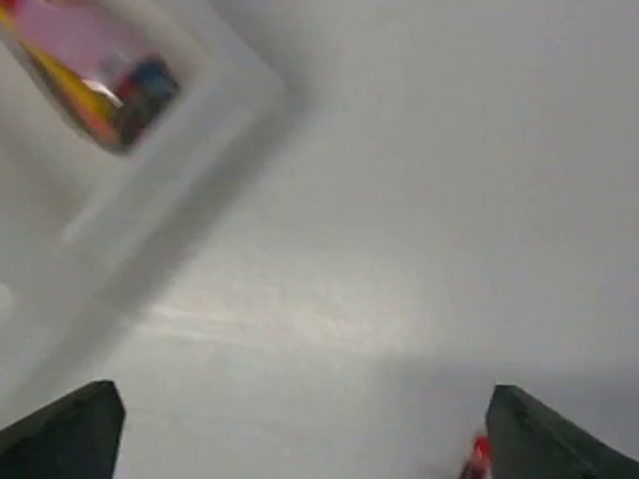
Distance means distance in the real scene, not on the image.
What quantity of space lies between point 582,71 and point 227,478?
220 millimetres

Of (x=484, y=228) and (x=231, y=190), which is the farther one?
(x=231, y=190)

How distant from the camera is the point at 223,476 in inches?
12.39

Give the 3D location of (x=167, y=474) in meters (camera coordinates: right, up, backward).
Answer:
(-0.066, -0.102, -0.321)

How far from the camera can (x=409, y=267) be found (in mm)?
306

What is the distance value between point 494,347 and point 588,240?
0.180 ft

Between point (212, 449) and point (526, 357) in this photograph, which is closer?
point (526, 357)

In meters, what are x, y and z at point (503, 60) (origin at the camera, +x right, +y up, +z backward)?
(0.074, 0.071, -0.306)

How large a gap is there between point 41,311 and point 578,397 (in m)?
0.215

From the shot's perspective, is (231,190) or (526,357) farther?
(231,190)

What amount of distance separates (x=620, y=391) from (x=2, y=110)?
11.66 inches

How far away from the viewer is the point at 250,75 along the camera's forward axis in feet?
0.973

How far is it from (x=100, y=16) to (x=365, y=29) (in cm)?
10.7

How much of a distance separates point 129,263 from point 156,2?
10.6 centimetres

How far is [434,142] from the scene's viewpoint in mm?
309

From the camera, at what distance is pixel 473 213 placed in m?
0.302

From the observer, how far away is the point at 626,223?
0.941 ft

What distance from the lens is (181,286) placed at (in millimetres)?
330

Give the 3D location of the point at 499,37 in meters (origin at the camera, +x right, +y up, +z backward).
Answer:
(0.072, 0.080, -0.308)

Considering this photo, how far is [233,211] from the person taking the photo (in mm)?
327

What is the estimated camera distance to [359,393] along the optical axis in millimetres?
304
